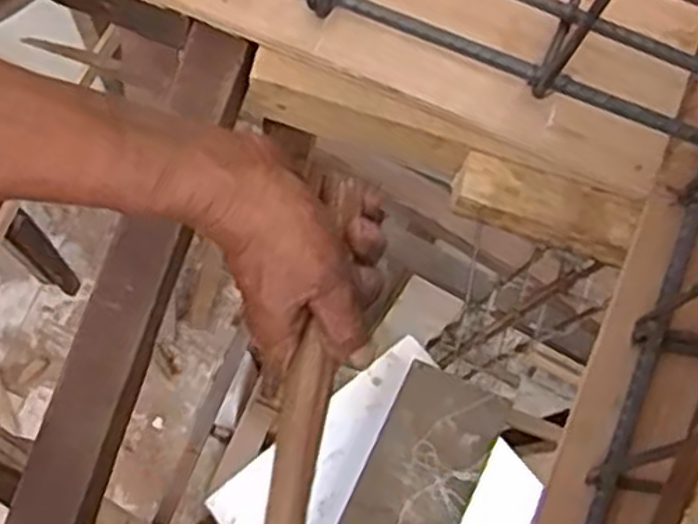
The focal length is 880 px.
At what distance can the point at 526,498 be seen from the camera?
167.4 cm

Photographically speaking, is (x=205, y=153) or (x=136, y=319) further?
(x=136, y=319)

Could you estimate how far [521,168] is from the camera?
0.630 m

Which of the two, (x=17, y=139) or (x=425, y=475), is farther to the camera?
(x=425, y=475)

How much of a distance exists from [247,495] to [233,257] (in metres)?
1.292

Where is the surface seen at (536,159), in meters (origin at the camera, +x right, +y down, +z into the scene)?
(0.130, -0.071, 0.630)

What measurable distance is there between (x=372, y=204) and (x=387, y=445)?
1151 millimetres

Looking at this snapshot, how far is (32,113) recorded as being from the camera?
1.220 ft

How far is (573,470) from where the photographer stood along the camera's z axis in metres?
0.561

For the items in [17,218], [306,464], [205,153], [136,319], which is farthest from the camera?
[17,218]

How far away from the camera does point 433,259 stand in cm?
169.6

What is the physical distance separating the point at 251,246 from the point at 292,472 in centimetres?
12.4

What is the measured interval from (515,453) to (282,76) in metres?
1.270

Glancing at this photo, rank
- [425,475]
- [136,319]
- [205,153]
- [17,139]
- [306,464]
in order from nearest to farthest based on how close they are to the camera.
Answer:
[17,139] → [205,153] → [306,464] → [136,319] → [425,475]

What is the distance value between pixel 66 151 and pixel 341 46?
29.1 cm

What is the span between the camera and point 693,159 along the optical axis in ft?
2.061

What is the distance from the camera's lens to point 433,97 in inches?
24.67

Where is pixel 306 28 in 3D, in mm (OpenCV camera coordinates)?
(-30, -164, 621)

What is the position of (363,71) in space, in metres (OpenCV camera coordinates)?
(0.010, -0.134, 0.624)

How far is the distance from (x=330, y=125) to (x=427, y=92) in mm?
76

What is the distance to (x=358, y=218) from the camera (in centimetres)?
47.1

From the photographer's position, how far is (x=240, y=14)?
0.621m

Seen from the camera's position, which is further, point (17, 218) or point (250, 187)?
point (17, 218)
